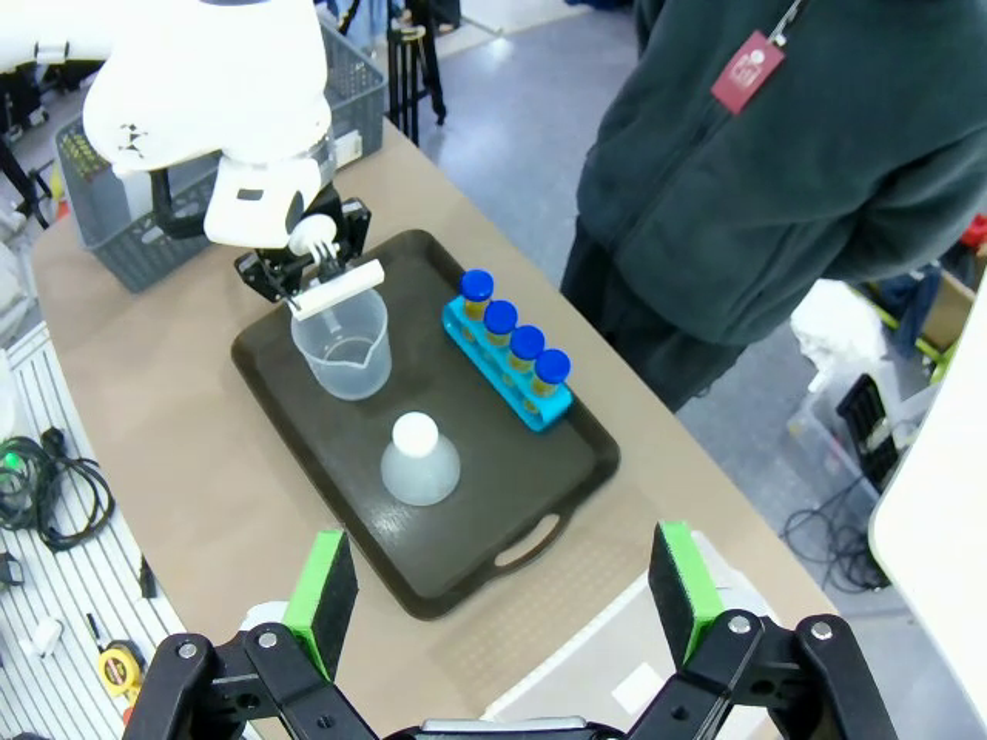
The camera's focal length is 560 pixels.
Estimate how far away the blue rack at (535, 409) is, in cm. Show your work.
Actual size ≈ 17.6 cm
Edges: (446, 304), (558, 417)
Size in the image = √((558 - 446)² + (417 - 304)²) = 159 px
Depth = focal length · actual size / size in the image = 560 · 17.6 / 159 = 62.0 cm
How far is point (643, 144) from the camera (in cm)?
58.8
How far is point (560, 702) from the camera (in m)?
0.518
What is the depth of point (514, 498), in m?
0.595
